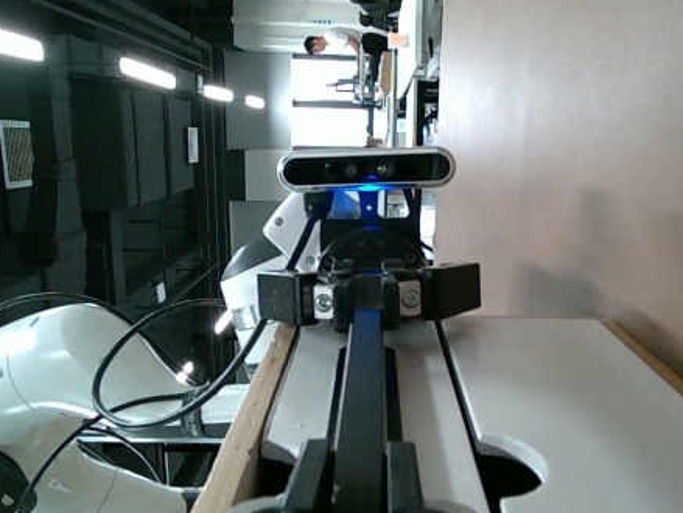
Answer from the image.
How far from the camera would you say the spot at pixel <451, 439> is? A rough figure will do.
=> 0.21 metres.
Distance from camera to the spot at pixel <627, 280> minus distance to the spot at pixel <414, 411>: what is it? A rough figure will do.
=> 0.11 metres.
In terms of distance to the camera, which is greater: the spot at pixel <540, 137> or the spot at pixel <568, 14>?
=> The spot at pixel <540, 137>.
In this picture, how far from the camera is the spot at pixel <548, 86>? A rough figure will do.
=> 0.51 metres.
please estimate depth for the spot at pixel <388, 294>
A rough figure will do.
=> 0.28 metres.
Please compute the straight-line distance between the spot at pixel <540, 137> and the spot at pixel <568, 14>. A rough figure will do.
=> 0.11 metres.
